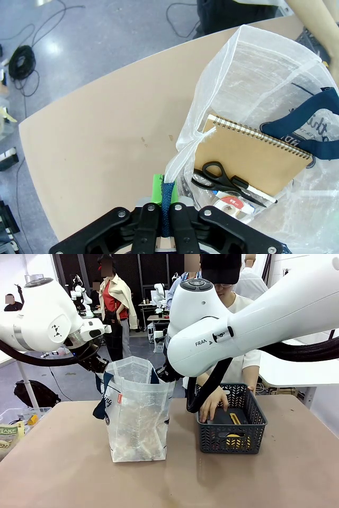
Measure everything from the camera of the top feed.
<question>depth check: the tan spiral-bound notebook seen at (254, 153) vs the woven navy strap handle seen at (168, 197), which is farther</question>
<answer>The tan spiral-bound notebook.</answer>
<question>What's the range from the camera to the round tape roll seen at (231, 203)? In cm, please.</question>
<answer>30.6 centimetres.</answer>
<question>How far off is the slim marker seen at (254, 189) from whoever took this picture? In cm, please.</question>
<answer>29.2 centimetres.</answer>
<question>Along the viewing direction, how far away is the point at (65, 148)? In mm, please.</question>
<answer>399 millimetres.</answer>
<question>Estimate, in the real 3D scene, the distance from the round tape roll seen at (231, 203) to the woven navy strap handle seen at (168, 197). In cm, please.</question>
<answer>23.3 centimetres.</answer>
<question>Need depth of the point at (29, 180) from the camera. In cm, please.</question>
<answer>135.3 centimetres.</answer>
